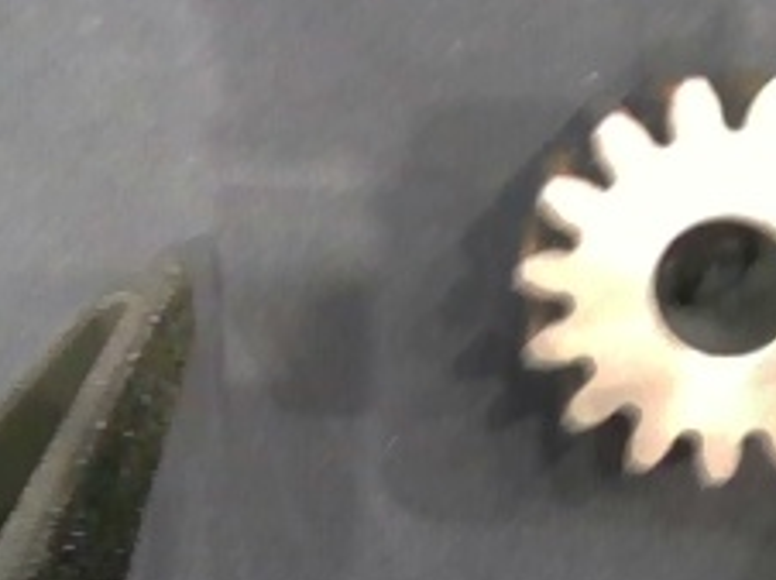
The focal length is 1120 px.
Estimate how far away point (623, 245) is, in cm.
11.2
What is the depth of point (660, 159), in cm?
11.0
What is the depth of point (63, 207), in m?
0.135
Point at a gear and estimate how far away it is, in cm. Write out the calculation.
Position in the image: (757, 180)
Edges: (726, 121), (726, 478)
Apparent span = 478 − 121 = 357 px
True span ≈ 3.7 cm
Depth = focal length × true span / apparent span = 1120 × 3.7 / 357 = 11.6 cm
